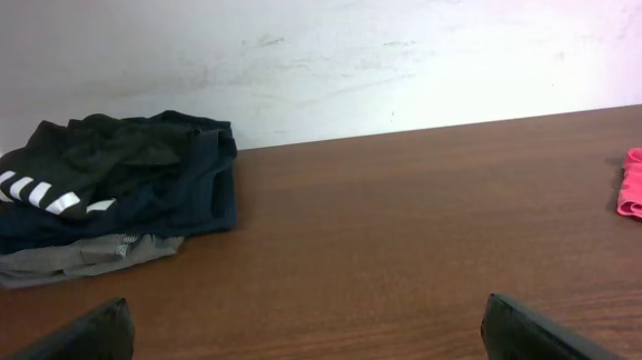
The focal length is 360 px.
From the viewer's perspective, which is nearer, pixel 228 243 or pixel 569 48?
pixel 228 243

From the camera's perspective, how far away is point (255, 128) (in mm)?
622

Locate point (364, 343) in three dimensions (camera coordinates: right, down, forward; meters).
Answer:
(0.033, 0.127, 0.277)

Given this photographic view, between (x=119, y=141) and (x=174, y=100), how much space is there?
186 mm

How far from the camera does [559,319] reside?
27.9 cm

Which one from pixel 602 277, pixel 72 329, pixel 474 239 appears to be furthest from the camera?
pixel 474 239

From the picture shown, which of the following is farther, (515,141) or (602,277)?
(515,141)

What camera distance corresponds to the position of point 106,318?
8.1 centimetres

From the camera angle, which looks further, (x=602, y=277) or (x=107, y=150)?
(x=107, y=150)

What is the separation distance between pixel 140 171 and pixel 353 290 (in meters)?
0.27

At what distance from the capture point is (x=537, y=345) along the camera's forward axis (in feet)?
0.24

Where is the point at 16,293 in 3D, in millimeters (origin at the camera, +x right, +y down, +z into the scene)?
(-321, 120, 364)

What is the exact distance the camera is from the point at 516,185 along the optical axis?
452 millimetres

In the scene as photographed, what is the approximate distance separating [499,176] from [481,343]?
0.27 metres

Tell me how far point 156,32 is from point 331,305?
48.1 cm

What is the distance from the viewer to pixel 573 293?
0.30 m

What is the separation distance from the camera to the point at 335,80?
588mm

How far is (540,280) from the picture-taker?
1.035 ft

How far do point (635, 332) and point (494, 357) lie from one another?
0.26 m

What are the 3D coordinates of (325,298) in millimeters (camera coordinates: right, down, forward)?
(4, 106, 321)

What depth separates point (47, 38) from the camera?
1.775 ft

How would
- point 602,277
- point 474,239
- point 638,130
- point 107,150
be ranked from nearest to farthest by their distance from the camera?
point 602,277 → point 474,239 → point 107,150 → point 638,130

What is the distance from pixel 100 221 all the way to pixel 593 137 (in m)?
0.66
